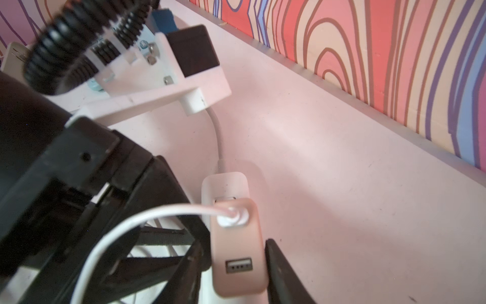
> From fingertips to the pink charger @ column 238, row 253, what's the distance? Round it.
2 centimetres
